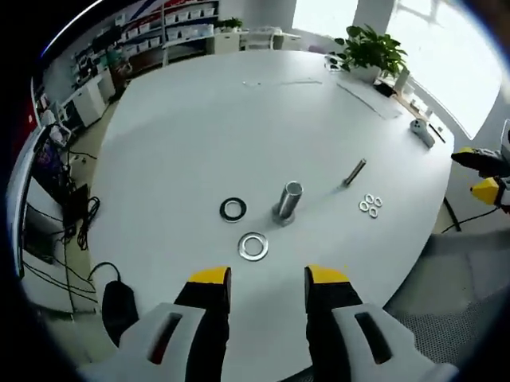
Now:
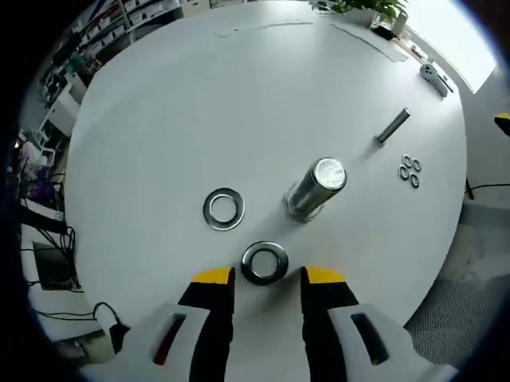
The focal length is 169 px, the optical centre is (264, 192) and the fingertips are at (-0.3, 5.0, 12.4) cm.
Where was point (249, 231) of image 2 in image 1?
[247, 224]
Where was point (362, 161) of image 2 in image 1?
[330, 195]
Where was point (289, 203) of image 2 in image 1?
[275, 211]
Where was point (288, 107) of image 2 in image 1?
[285, 152]
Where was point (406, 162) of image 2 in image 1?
[368, 200]
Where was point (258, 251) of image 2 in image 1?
[250, 238]
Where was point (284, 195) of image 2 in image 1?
[272, 207]
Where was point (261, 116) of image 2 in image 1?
[266, 155]
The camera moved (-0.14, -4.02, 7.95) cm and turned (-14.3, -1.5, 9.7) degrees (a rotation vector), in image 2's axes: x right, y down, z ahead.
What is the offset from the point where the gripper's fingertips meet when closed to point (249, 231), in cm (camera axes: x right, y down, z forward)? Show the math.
Same point in image 1: (247, 224)
Lens distortion: small
With the camera's turn undone = (247, 224) rotated by (14.3, 1.5, -9.7) degrees = (254, 184)
Shift in y = 184 - 231 = -47 px
Pixels from centre = 184 - 192 = -8 px
Depth = (focal length * move down - pixels from centre * move ahead) / shift = (169 * (-4.02) - (-8) * 7.95) / (-47) = (-679.38 - (-63.6)) / (-47) = -615.78 / (-47) = 13.1 cm
Right of the camera: about -1.3 cm
Down from the camera: about 3.1 cm
From the fingertips = (right, down, depth) - fingertips = (-1.3, 3.1, 13.1) - (-0.3, 5.0, 12.4) = (-1.0, -1.9, 0.7) cm
Between the fingers? no
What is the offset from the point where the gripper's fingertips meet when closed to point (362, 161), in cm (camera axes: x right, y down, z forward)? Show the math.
Same point in image 1: (330, 195)
Lens distortion: too large to triangulate
Depth: about 15.2 cm
Right of the camera: about 10.1 cm
Down from the camera: about -3.3 cm
From the fingertips = (right, down, depth) - fingertips = (10.1, -3.3, 15.2) - (-0.3, 5.0, 12.4) = (10.4, -8.3, 2.8) cm
Between the fingers? no
